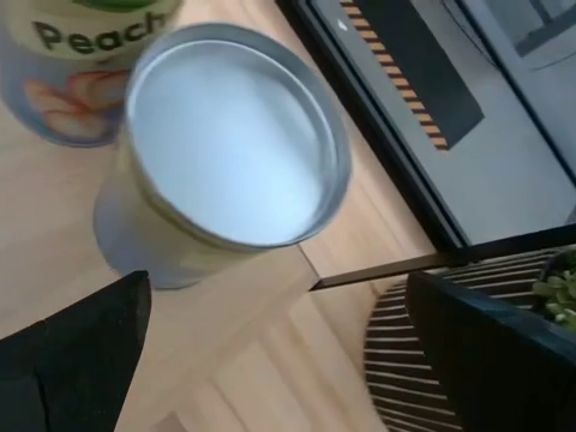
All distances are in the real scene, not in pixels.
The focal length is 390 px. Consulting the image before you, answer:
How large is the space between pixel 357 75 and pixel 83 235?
0.262 meters

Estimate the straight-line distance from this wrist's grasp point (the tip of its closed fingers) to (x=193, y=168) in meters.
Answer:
0.041

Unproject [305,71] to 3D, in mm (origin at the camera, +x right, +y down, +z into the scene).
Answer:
(5, -45, 123)

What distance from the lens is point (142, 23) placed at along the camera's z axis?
111 millimetres

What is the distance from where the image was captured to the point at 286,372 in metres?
0.246

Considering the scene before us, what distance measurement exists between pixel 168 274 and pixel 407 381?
17.8 centimetres

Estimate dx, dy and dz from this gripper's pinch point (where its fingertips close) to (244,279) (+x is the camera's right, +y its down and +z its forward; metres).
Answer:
(-0.022, 0.014, 0.091)

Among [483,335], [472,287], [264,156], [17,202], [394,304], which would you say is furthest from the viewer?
[394,304]

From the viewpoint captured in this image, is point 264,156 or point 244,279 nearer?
point 264,156

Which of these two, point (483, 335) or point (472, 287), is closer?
point (483, 335)

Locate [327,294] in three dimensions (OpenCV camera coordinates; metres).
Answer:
(0.027, 0.056, 0.280)

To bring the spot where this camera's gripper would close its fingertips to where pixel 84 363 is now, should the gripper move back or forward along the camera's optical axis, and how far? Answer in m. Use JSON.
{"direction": "back", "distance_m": 0.042}

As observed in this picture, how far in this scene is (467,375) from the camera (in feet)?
0.283

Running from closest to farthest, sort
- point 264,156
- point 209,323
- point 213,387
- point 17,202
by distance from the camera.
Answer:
point 264,156 → point 17,202 → point 209,323 → point 213,387

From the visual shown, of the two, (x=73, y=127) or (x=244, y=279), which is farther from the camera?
(x=244, y=279)

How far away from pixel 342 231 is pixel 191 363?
166 millimetres

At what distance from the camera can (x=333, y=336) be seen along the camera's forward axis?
0.273 m

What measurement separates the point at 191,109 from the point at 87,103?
0.215 feet

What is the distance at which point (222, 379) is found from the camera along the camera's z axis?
22.3 cm

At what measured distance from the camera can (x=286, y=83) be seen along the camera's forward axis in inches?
4.71

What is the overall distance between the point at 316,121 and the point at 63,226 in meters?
0.120

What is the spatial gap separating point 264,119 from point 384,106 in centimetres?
25.4

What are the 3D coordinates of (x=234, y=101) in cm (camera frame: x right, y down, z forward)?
(-1.5, -3.2, 10.9)

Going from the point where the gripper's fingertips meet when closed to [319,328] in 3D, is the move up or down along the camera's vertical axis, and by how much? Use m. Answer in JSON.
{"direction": "down", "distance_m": 0.058}

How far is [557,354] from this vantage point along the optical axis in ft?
0.216

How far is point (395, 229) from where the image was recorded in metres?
0.336

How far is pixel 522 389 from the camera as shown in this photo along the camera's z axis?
72 mm
